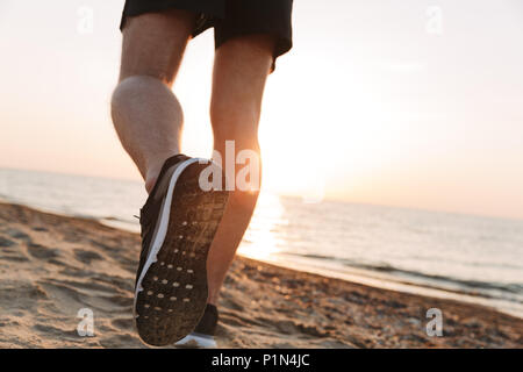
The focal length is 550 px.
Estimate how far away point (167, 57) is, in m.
0.902
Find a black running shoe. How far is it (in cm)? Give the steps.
Position in the image: (176, 250)
Endpoints: (159, 345), (190, 159)
Size in pixels = sqrt((190 - 159)^2 + (345 - 159)^2) = 189 px
Actual size ≈ 28.0 cm
Depth = focal length * actual size / size in pixels = 550 * 28.0 / 189 = 81.5 cm
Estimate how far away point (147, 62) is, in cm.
88.3
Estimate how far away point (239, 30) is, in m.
0.981
